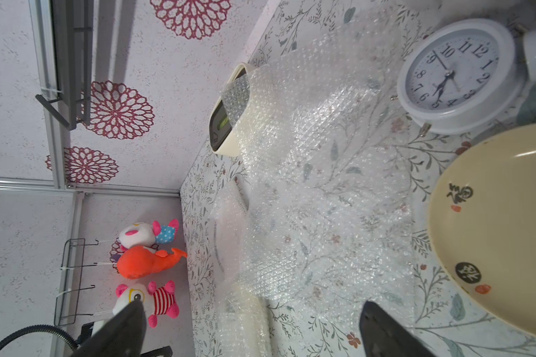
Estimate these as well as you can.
Laying a cloth over one half of the frame, left or right, which half leaves the alarm clock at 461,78 uncovered?
Left.
With pixel columns counted from the left edge, is the centre column minus the bare cream plate at 507,213's column positive or negative?
Negative.
If the image is split into two equal columns numbered 0 and 1 from the right, which holds the bare cream plate at 507,213, column 1 or column 0?
Column 0.
The alarm clock sits toward which compass direction, west or east, if this photo was taken with the camera level and looking north?
East.
